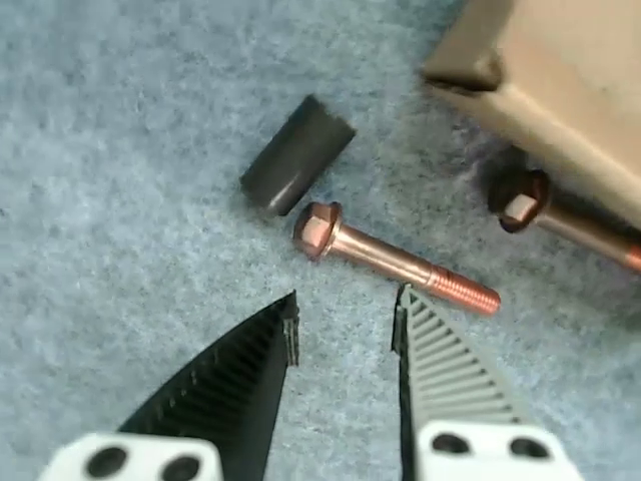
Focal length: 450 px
Teleop here, how wide is the black sleeve so I can set the jaws (m)? Number only.

0.016

Which is nearer to us in this shot, the black sleeve or the copper bolt?

black sleeve

How long is the black sleeve at its longest point (m)? Number only.

0.034

